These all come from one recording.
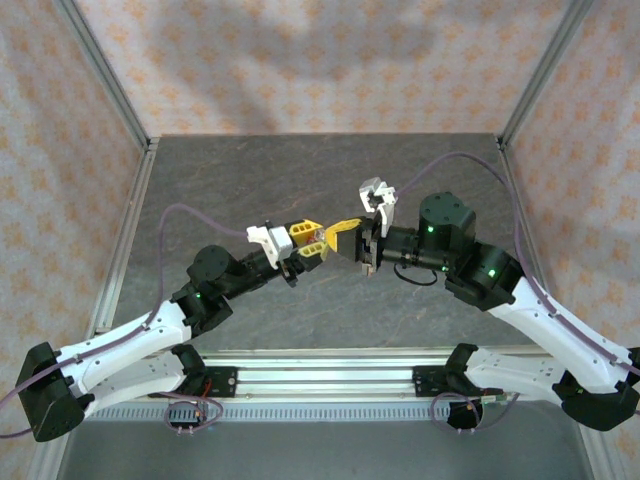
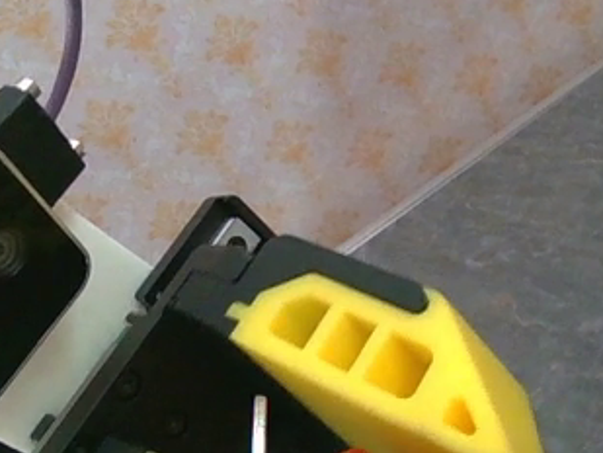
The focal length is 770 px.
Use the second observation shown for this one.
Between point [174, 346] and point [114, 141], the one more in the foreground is point [174, 346].
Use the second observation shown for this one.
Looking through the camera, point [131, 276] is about 192 mm away.
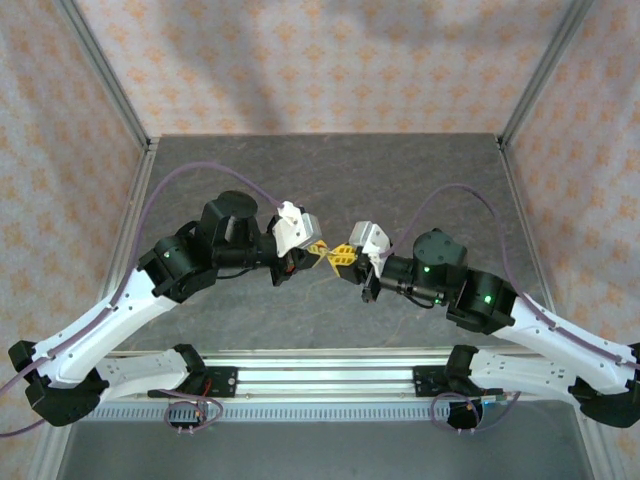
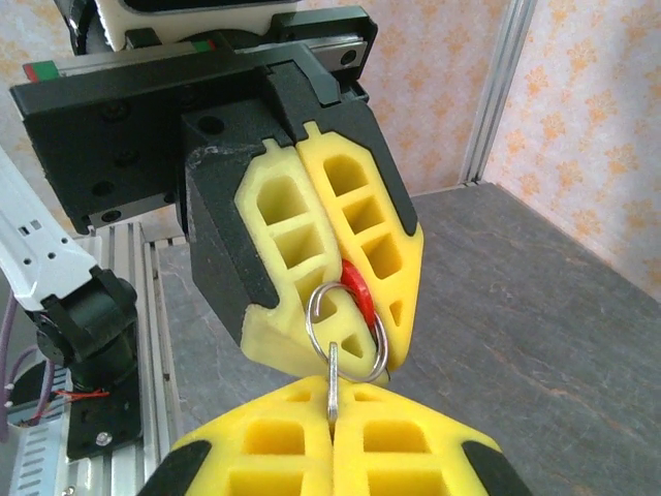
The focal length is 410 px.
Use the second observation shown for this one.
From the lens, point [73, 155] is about 149 mm away.
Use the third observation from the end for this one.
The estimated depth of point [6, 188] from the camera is 137 mm.
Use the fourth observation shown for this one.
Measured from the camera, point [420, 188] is 940 mm away.
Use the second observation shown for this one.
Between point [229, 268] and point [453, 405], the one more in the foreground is point [453, 405].
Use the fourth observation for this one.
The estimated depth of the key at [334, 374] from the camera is 81 mm.
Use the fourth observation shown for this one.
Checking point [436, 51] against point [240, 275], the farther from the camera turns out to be point [436, 51].
